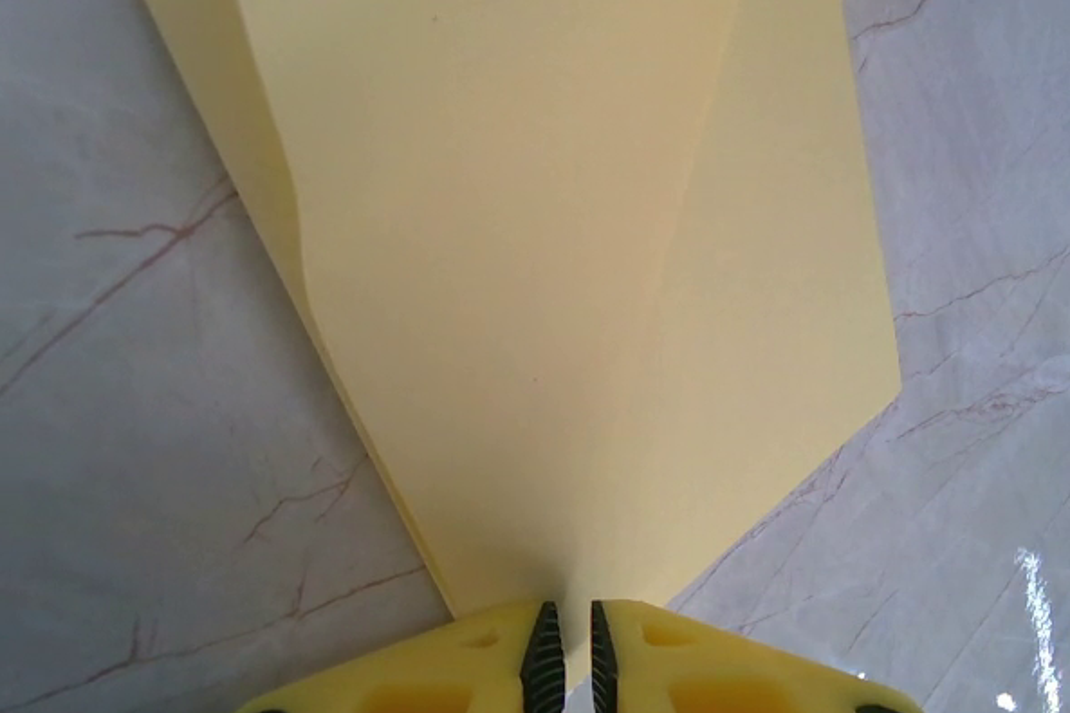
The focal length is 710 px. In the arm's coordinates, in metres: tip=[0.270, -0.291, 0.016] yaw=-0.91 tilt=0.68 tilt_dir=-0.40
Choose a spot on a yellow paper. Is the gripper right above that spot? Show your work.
Yellow paper: at (549, 175)
Going straight down, the gripper lands at: (558, 628)
Offset right in the image: about -0.002 m
Offset up in the image: about 0.058 m
Image right, in the arm's axes = (cos(yaw), sin(yaw)) = (cos(-0.91), sin(-0.91)) = (0.614, -0.790)
Image up, in the arm's axes = (-sin(yaw), cos(yaw)) = (0.790, 0.614)
Move = offset right * image right + offset up * image up = -0.002 * (0.614, -0.790) + 0.058 * (0.790, 0.614) = (0.045, 0.037) m
Target = tip + move = (0.270, -0.291) + (0.045, 0.037) = (0.315, -0.254) m
Length of the move = sqrt(0.045^2 + 0.037^2) = 0.058 m
Lined up (within 0.02 m)? 0.058 >= 0.02, so no
